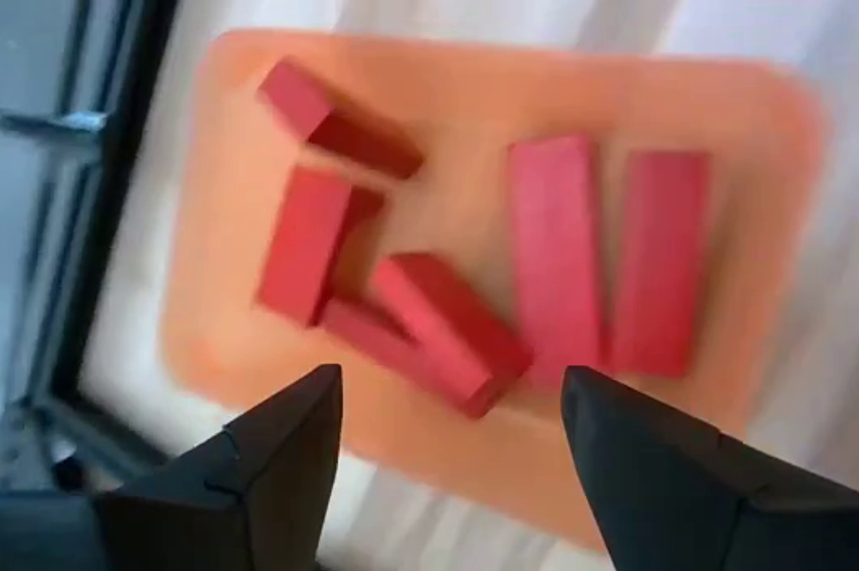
Input: A mislabeled point sits on the red bar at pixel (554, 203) although it was supposed to mark the red block at pixel (325, 121). Is the mistake an offset to the left or right?
Output: right
Input: If the arm carries something sideways from the red bar to the red block at pixel (325, 121), which direction does it move across the picture, right or left?
Output: left
